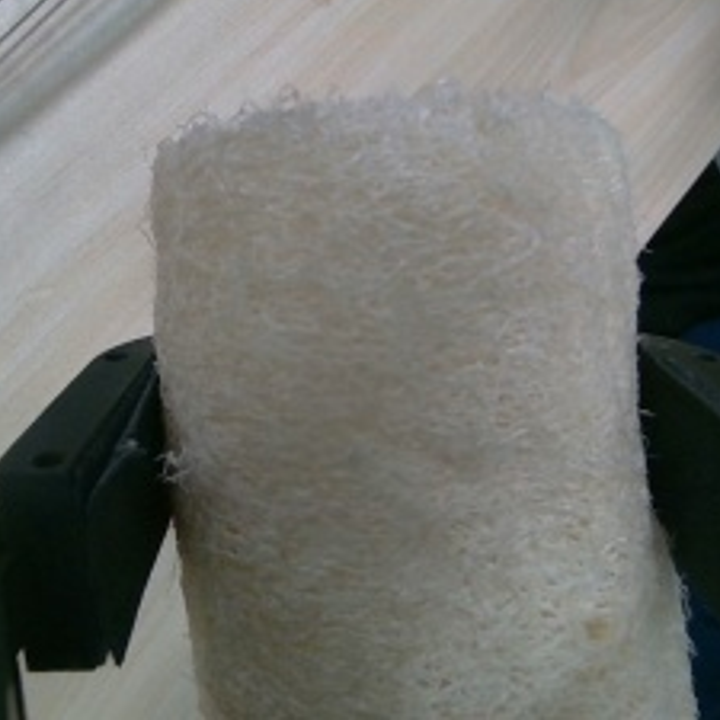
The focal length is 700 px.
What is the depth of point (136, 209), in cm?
19.9
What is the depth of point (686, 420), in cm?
8.1
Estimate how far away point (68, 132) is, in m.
0.191
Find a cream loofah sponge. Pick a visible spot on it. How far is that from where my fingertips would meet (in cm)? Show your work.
Where the fingertips would meet: pixel (399, 376), depth ≈ 11.2 cm
Cream loofah sponge: pixel (411, 417), depth ≈ 7.1 cm
Ahead = object depth − fingertip depth = 7.1 − 11.2 = -4.1 cm
Right of the fingertips ≈ -0.3 cm
Down from the fingertips ≈ 0.2 cm
Distance = √(ahead² + right² + down²) = √((-4.1)² + (-0.3)² + 0.2²) = 4.1 cm
